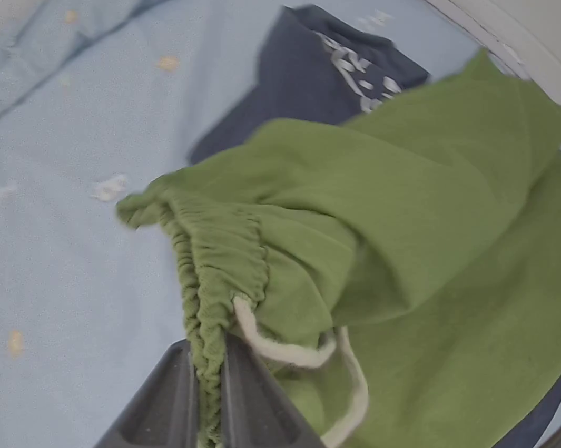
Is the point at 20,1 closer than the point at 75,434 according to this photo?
No

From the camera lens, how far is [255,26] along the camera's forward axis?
328mm

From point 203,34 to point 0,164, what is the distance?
0.417 m

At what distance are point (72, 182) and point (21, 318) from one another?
191mm

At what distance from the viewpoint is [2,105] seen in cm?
32.7

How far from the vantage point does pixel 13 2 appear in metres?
0.622

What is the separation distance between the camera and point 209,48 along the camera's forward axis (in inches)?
12.68

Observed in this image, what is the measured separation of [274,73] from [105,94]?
0.263 meters

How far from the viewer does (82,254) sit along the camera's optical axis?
24.8cm

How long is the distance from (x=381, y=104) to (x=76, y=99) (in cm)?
42.9

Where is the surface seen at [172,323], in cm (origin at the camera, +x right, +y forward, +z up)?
(-9.3, 22.6, -9.2)

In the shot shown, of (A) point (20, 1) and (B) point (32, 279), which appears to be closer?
(B) point (32, 279)

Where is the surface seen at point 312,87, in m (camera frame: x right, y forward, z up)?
(0.036, 0.249, 0.129)

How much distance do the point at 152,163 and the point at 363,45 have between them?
265mm

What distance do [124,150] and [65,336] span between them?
0.754 feet

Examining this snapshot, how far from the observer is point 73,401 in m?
0.202

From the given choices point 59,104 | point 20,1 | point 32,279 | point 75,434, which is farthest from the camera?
point 20,1

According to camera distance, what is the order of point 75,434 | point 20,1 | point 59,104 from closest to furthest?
point 75,434 < point 59,104 < point 20,1

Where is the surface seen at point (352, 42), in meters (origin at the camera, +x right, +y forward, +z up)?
(0.086, 0.258, 0.185)

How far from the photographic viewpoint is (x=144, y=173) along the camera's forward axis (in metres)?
0.271

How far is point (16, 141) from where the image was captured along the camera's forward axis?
311mm

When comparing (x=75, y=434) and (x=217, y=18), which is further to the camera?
(x=217, y=18)

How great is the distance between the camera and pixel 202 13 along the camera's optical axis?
1.148ft
